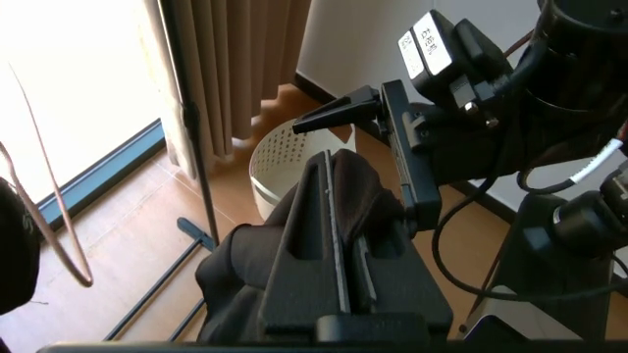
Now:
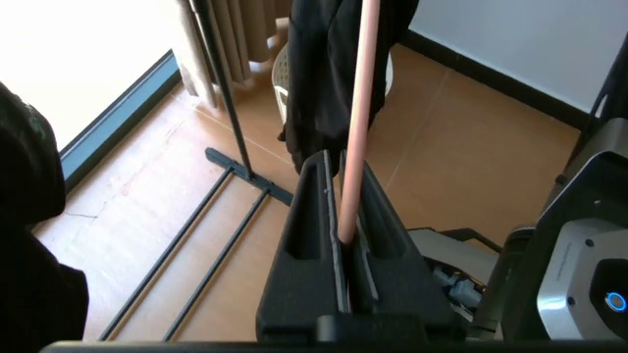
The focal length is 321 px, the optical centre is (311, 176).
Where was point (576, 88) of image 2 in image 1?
[516, 197]
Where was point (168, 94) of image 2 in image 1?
[149, 159]
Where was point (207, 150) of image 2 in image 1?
[179, 219]
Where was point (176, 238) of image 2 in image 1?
[134, 308]
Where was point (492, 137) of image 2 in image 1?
[445, 232]
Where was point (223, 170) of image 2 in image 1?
[192, 240]
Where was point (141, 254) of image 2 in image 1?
[95, 322]
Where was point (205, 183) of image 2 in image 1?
[172, 252]
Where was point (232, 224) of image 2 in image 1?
[193, 296]
